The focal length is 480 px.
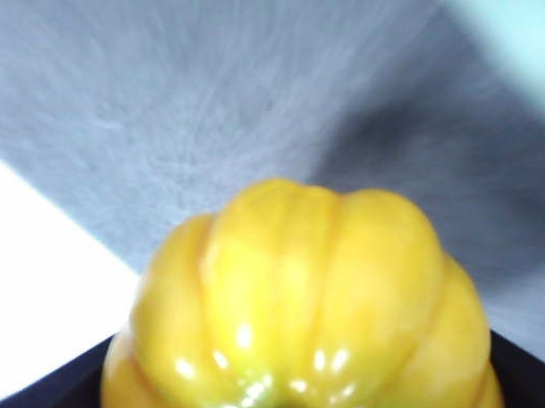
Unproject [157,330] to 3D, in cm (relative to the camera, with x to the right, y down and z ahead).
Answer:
(-1.9, 2.0, 7.8)

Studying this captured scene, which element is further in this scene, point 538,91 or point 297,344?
point 538,91

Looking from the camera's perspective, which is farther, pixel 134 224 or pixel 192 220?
pixel 134 224

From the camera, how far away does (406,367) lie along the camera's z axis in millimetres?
71

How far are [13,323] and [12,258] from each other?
3.5 cm

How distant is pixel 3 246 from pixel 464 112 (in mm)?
195

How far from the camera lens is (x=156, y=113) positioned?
17.9 centimetres

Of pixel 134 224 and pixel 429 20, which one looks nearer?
pixel 429 20

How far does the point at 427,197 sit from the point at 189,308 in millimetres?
114

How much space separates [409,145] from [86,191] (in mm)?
127

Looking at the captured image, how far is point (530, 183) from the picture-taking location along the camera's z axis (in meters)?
0.159

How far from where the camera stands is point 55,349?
0.751 ft

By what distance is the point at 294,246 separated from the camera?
0.257 feet

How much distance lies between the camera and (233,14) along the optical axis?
161mm

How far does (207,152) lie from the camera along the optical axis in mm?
180

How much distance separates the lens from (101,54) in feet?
0.575

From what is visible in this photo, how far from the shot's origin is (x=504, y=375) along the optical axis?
0.091 meters

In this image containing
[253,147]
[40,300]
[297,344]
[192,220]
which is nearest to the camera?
[297,344]

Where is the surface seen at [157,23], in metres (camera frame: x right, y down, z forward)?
(-0.039, -0.061, 0.167)

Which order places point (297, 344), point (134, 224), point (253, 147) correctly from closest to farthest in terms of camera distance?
1. point (297, 344)
2. point (253, 147)
3. point (134, 224)

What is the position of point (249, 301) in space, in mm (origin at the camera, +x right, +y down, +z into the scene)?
(-4, 15, 74)

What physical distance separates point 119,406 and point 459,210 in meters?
0.131

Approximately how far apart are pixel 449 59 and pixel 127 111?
114 mm
